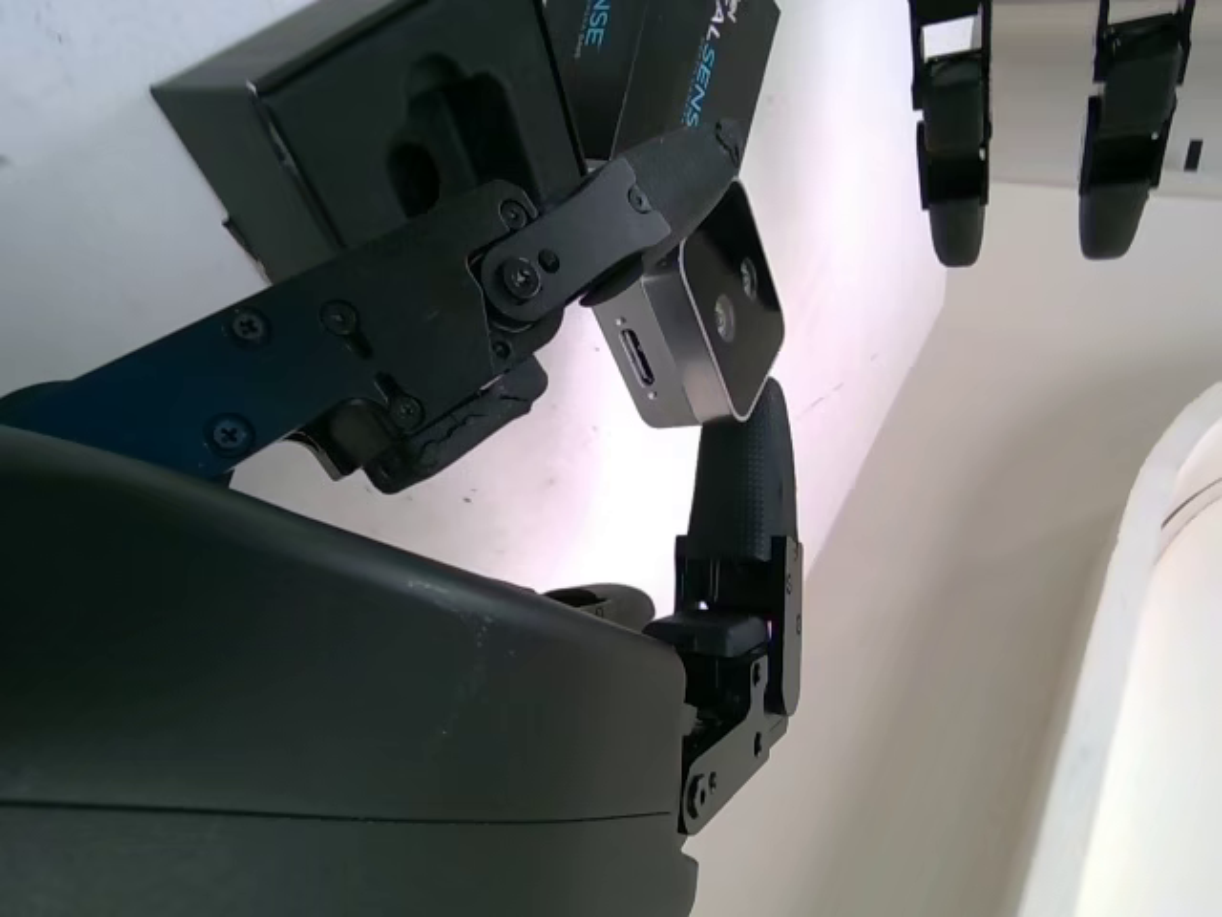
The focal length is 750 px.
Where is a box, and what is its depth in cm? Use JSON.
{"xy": [358, 113], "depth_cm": 15.1}
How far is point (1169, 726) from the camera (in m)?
0.775
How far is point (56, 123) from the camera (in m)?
0.142
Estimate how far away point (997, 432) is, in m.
1.088
